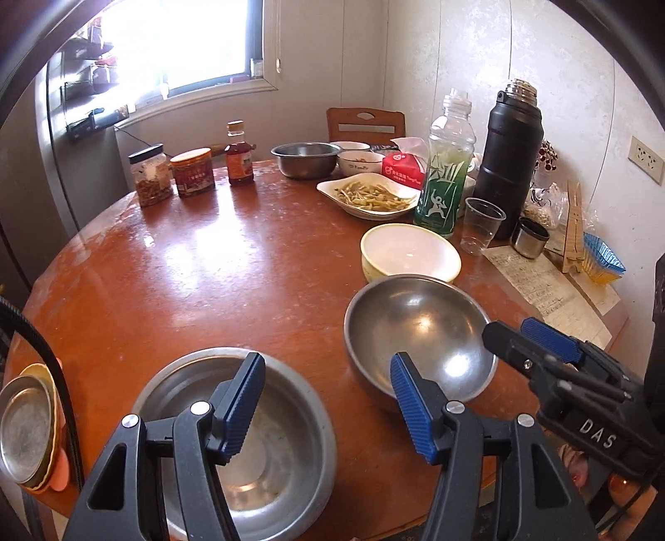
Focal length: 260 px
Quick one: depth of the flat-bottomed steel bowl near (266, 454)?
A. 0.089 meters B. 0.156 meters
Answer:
B.
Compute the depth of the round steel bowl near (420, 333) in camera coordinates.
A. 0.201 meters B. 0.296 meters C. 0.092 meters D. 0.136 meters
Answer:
A.
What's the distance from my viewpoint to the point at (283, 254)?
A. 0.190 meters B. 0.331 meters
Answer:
B.
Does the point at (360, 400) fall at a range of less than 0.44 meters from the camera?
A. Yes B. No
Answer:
A.
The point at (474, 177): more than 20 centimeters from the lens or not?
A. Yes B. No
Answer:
A.
